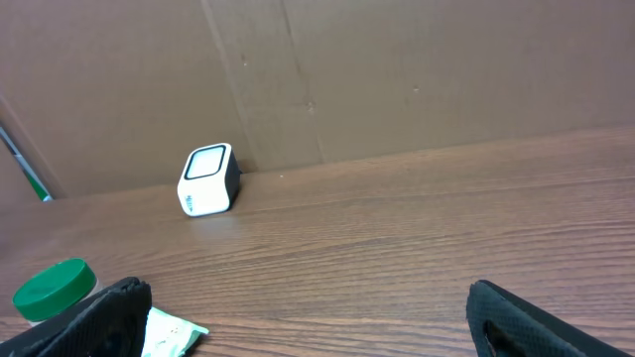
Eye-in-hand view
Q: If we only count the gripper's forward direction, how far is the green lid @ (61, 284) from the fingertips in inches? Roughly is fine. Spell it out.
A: seven inches
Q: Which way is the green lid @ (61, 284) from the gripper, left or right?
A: left
